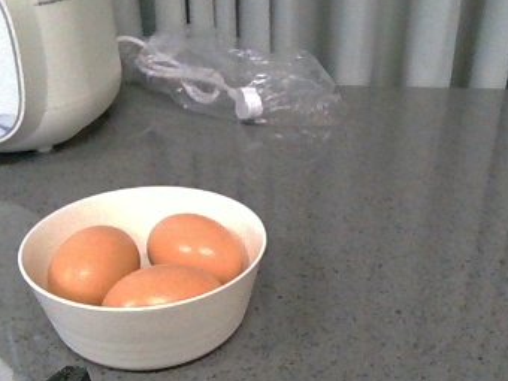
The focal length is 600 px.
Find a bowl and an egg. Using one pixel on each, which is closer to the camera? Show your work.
Bowl: at (163, 335), depth ≈ 25.8 cm
Egg: at (97, 256), depth ≈ 29.0 cm
Depths: 25.8 < 29.0
Answer: bowl
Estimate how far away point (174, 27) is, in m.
0.68
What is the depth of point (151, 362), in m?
0.27
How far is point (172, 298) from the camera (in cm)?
26.0
